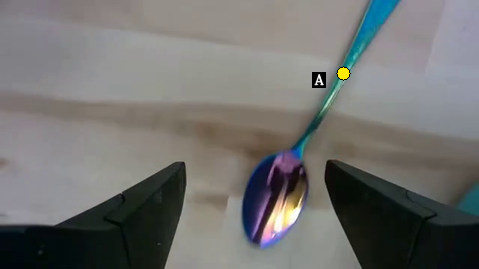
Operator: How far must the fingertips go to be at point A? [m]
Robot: ~0.081 metres
